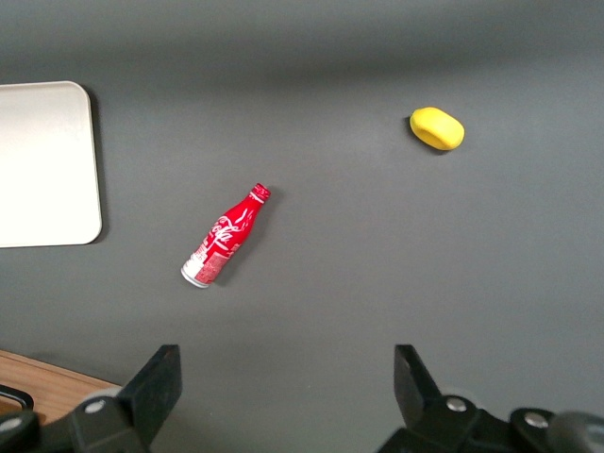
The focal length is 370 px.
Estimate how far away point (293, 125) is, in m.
0.59
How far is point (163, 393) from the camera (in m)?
0.12
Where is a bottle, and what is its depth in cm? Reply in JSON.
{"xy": [231, 228], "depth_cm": 55.3}
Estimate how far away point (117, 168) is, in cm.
60.1
